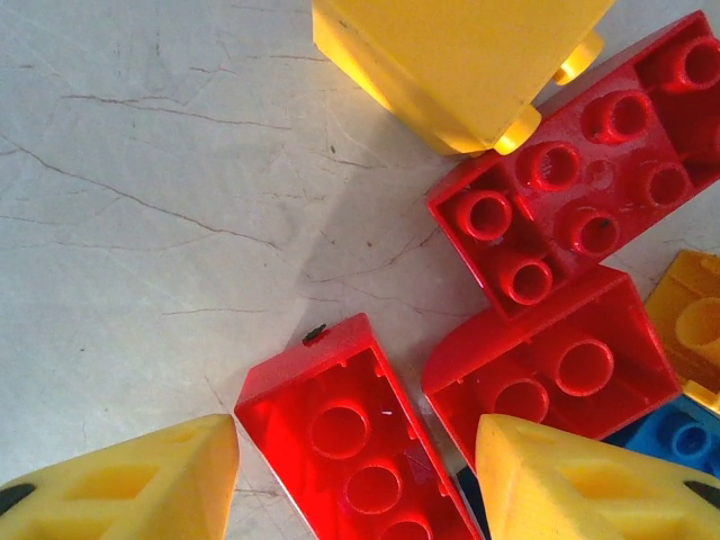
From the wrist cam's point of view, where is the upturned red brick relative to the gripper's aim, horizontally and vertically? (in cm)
0.2 left and 0.3 down
